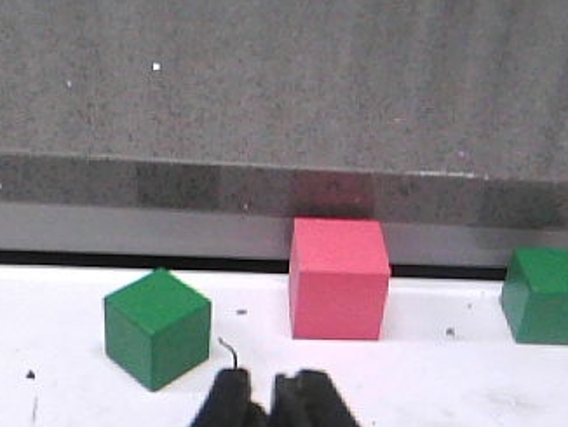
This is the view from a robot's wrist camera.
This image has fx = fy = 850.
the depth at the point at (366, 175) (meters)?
about 0.572 meters
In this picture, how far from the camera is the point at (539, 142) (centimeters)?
about 62.5 centimeters
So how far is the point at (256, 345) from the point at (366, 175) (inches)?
about 5.3 inches
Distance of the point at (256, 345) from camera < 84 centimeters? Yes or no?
yes
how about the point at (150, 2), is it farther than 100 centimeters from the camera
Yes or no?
no
